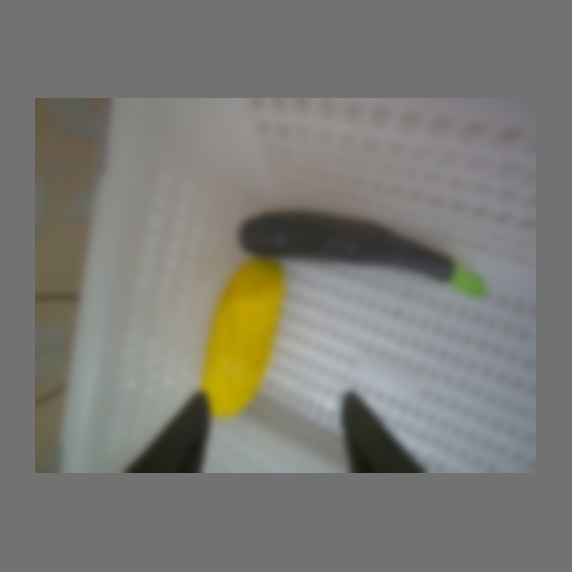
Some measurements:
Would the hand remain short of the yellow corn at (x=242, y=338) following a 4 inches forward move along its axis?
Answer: No
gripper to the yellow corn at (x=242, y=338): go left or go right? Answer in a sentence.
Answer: The side of the gripper that the yellow corn at (x=242, y=338) is on is the left.
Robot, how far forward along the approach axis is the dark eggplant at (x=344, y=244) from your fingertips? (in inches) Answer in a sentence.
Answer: Along where the gripper points, the separation between its tips and the dark eggplant at (x=344, y=244) is 2.9 inches.
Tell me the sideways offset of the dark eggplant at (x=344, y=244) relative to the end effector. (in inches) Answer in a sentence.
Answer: The left/right displacement of the dark eggplant at (x=344, y=244) relative to the tool tip is 1.8 inches to the right.
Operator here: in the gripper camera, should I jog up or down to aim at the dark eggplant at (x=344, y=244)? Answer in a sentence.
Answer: In the wrist camera frame, the gripper points at the dark eggplant at (x=344, y=244) by going up.
